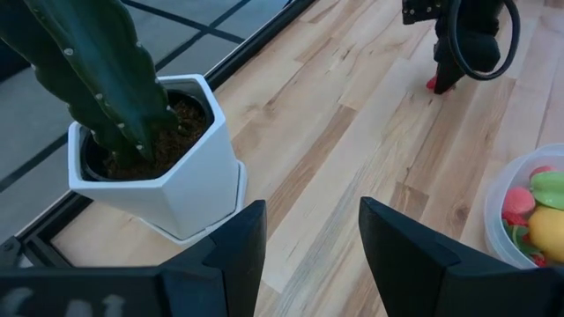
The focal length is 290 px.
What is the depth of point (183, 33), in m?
2.227
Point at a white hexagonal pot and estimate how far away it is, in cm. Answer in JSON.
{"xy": [185, 202], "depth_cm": 24.6}
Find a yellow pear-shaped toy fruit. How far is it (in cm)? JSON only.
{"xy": [547, 218], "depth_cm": 27.9}
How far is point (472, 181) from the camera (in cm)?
34.9
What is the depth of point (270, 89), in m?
0.472
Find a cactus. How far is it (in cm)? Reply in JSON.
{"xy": [89, 26], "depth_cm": 16.1}
